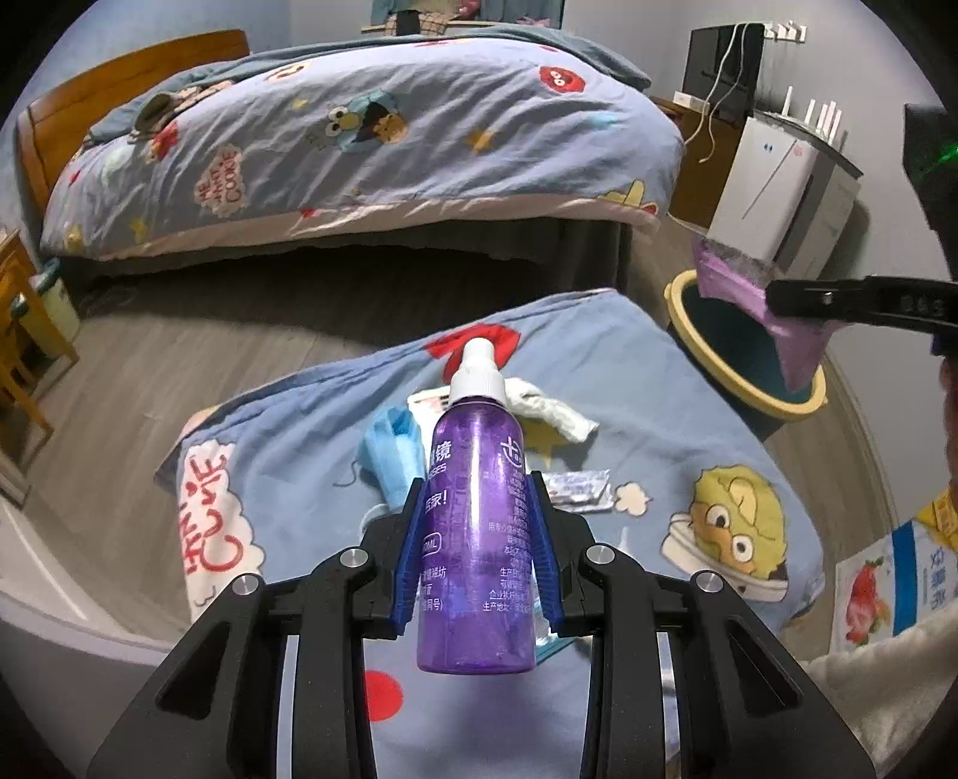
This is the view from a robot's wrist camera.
required jaw opening for the purple bottle = 2.9 cm
nearest pick (the blue cartoon-print cloth located at column 261, row 474, the purple bottle) = the purple bottle
the blue cartoon blanket located at column 334, row 139 camera distance = 47.0 cm
